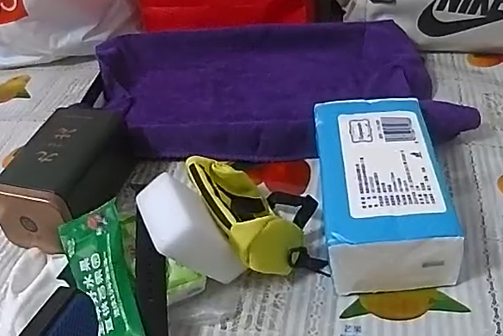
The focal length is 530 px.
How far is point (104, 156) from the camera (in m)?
0.413
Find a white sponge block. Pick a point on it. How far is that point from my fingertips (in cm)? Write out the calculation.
Where the fingertips would meet: at (327, 287), depth ≈ 12.9 cm
White sponge block: at (175, 217), depth ≈ 31.0 cm
Forward = object depth - fingertip depth = 31.0 - 12.9 = 18.1 cm
Right of the fingertips ≈ -9.0 cm
Down from the fingertips ≈ 0.9 cm
Straight-line distance = sqrt(forward^2 + right^2 + down^2) = sqrt(18.1^2 + (-9.0)^2 + 0.9^2) = 20.2 cm
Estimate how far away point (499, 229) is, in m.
0.400
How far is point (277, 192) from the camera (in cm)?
41.4
